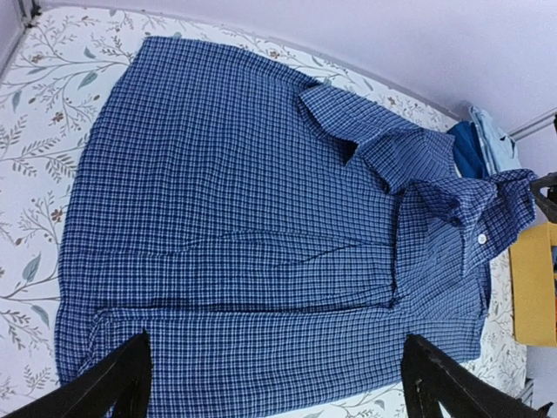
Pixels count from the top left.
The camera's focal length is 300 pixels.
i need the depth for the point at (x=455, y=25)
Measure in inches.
14.8 inches

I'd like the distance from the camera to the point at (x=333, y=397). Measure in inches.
11.4 inches

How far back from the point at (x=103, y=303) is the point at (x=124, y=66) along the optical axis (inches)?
3.2 inches

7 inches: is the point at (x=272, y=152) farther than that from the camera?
Yes

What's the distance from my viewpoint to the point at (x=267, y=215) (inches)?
12.9 inches

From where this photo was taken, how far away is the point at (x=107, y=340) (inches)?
8.8 inches

